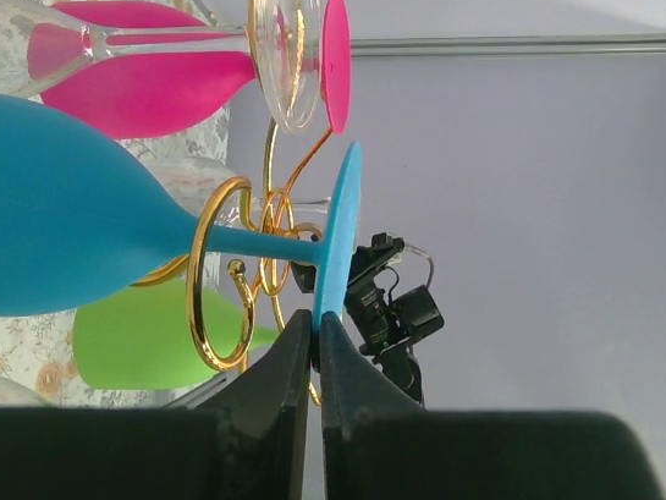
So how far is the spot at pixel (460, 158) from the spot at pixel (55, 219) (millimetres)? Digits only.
962

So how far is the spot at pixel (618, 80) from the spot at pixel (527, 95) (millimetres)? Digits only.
179

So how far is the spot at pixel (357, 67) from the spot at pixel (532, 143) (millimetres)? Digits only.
408

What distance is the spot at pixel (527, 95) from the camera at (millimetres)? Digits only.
993

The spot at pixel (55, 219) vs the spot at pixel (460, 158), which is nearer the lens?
spot at pixel (55, 219)

